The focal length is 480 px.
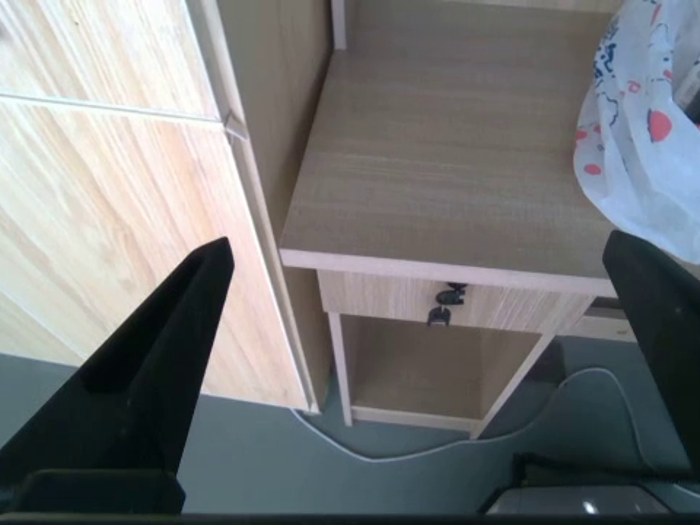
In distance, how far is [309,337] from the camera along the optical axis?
79.2 cm

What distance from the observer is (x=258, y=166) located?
452 mm

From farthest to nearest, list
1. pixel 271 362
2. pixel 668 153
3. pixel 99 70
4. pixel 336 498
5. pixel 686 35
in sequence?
pixel 336 498 > pixel 271 362 > pixel 686 35 > pixel 668 153 > pixel 99 70

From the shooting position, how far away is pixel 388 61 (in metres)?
0.615

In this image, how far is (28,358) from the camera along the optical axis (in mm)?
1156

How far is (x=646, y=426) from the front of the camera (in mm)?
1009

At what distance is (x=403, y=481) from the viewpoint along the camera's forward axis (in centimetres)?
96.8

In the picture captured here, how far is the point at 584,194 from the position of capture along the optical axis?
0.482 m

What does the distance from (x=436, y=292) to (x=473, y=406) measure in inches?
20.94

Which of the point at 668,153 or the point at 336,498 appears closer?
the point at 668,153

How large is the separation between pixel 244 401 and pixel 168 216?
2.210 feet

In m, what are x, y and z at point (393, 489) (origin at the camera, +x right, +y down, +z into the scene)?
(0.085, 0.454, 0.961)

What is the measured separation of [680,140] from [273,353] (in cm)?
59.3

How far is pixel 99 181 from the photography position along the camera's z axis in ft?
1.570

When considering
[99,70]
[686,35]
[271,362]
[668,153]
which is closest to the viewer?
[99,70]

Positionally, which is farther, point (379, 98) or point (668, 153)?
point (379, 98)

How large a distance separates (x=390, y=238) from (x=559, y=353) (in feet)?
2.743

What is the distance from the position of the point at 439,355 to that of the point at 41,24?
84.5cm

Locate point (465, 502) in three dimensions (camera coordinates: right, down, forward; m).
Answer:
(0.227, 0.473, 0.941)

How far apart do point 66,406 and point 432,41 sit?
66.2 centimetres

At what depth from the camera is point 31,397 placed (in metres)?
1.103

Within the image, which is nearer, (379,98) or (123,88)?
(123,88)

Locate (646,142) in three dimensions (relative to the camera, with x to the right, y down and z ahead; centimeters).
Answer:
(26.3, -10.7, 42.2)
